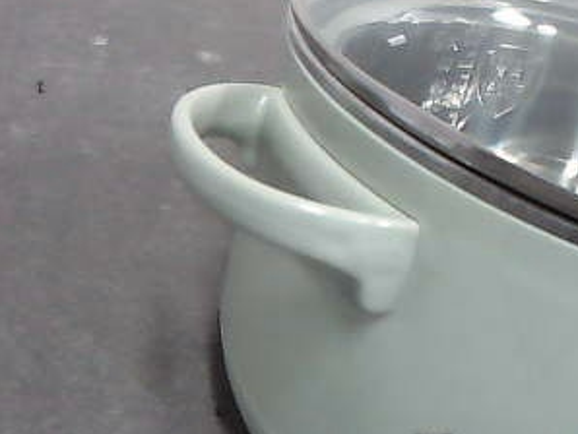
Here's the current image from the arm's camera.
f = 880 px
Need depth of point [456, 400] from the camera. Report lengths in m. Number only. 0.198
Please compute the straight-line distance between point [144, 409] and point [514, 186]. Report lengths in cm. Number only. 16.7
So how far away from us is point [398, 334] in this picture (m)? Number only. 0.204
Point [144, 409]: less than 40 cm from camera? Yes.
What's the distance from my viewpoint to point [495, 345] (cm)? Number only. 18.9
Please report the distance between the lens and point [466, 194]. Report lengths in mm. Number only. 184
